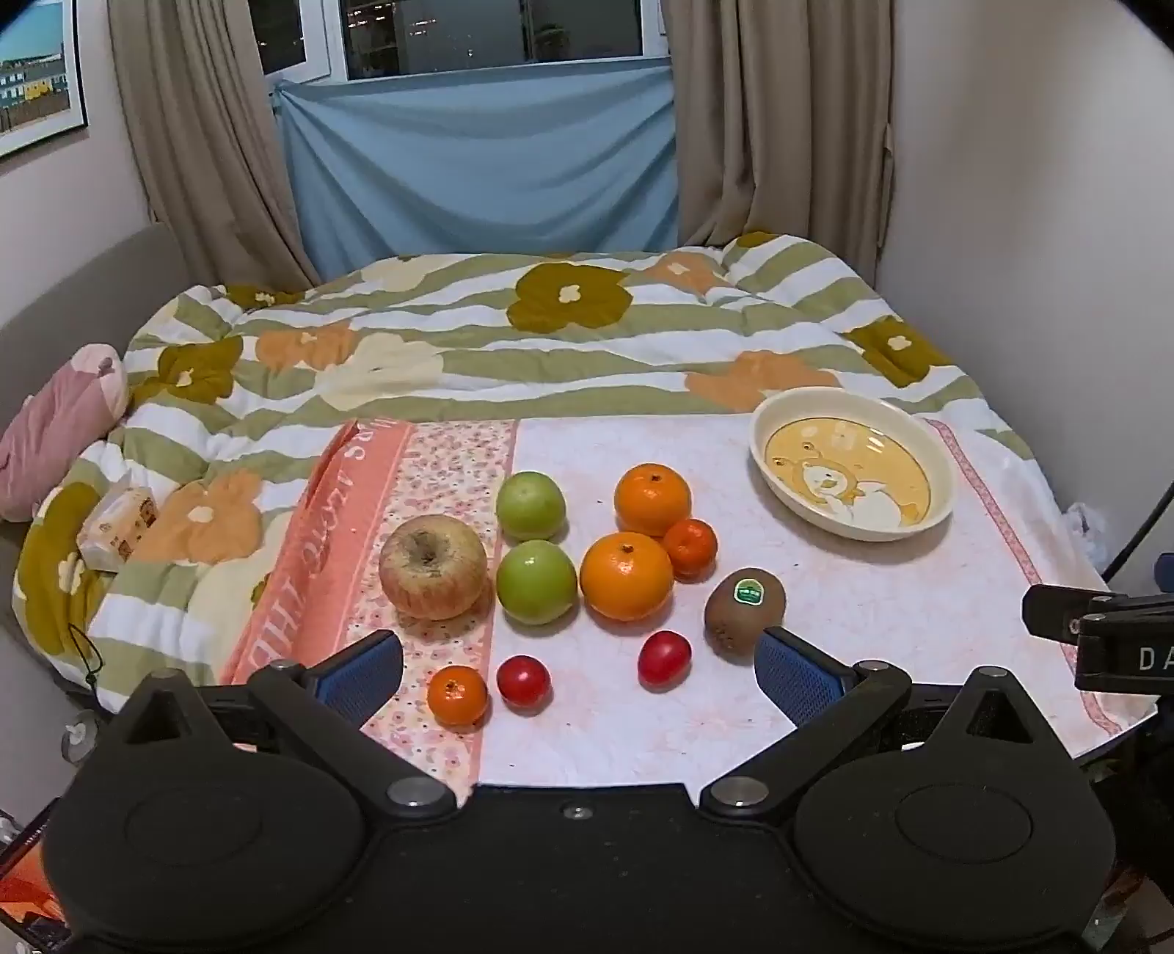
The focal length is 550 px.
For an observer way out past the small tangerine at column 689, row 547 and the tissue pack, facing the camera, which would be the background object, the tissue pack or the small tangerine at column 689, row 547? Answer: the small tangerine
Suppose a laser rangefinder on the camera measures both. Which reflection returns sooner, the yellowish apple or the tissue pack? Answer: the yellowish apple
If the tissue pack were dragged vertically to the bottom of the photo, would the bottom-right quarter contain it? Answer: no
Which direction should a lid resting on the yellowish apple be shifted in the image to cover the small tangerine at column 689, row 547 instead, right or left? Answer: right
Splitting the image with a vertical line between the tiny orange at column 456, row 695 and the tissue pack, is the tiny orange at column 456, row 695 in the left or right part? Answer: right
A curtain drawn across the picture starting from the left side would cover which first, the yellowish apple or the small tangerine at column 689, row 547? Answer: the yellowish apple
